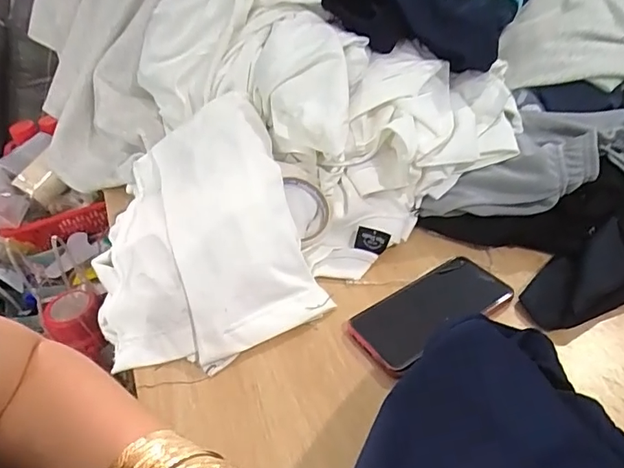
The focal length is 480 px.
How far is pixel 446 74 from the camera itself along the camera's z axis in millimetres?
583

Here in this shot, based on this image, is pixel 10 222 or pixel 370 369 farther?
pixel 10 222

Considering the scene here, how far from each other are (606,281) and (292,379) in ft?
1.036

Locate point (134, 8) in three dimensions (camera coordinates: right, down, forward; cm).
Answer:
(-24.8, -31.6, 67.4)

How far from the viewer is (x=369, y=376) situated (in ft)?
1.462

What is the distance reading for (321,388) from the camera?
1.431 feet

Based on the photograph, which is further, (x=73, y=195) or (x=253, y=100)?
(x=73, y=195)

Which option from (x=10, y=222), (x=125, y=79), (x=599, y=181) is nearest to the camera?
(x=599, y=181)

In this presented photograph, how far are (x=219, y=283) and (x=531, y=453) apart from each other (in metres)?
0.299

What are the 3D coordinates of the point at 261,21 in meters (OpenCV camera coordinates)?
(-0.065, -0.275, 0.625)

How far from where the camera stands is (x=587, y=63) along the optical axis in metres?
0.610

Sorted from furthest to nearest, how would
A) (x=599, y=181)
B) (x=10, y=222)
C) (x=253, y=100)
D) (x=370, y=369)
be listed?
(x=10, y=222) → (x=253, y=100) → (x=599, y=181) → (x=370, y=369)

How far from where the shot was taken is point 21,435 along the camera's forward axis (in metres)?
0.271

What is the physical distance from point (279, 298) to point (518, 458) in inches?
10.18

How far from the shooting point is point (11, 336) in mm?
310

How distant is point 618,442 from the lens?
13.22 inches

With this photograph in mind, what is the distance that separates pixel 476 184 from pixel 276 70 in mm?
264

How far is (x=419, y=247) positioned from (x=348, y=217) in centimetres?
9.2

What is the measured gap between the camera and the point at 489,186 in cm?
54.0

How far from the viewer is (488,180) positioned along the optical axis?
0.542 m

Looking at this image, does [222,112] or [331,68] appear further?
[222,112]

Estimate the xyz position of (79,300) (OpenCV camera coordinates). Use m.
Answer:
(-0.377, 0.108, 0.784)

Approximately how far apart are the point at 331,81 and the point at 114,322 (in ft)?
1.141
